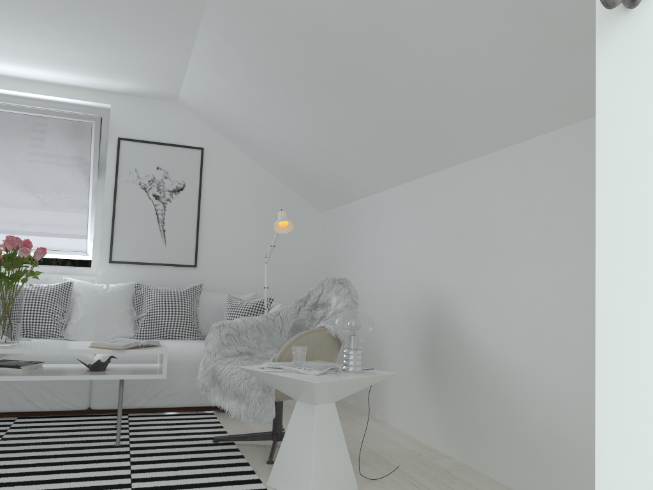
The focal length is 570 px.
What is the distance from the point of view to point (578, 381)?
89.7 inches

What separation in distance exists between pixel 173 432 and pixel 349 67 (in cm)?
232

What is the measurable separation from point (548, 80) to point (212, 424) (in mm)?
2762

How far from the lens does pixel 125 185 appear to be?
4.82 meters

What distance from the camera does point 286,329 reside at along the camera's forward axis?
137 inches

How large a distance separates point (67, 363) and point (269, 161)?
7.67ft

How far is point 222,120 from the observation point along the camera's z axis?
475 cm

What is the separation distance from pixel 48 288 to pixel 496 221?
3.24 meters

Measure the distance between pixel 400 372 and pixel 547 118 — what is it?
192cm

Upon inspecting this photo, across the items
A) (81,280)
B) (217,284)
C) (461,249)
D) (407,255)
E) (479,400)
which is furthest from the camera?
(217,284)

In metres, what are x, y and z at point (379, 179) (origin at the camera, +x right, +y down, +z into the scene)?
(0.38, -0.46, 4.00)

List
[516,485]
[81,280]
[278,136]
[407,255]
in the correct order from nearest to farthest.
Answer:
[516,485]
[407,255]
[278,136]
[81,280]

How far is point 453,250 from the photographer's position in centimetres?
320

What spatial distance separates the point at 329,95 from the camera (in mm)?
3363

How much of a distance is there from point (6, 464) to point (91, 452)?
1.27 feet

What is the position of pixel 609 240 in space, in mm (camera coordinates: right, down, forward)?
(232, -3, 463)

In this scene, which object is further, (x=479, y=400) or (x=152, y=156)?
(x=152, y=156)

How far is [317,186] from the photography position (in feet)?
15.9

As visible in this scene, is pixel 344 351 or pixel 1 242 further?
pixel 1 242

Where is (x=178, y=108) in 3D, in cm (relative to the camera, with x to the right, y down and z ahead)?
(-131, -121, 502)

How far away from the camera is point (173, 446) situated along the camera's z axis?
3.06 meters

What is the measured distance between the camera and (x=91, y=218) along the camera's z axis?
501 centimetres

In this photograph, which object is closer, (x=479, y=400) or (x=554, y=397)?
(x=554, y=397)
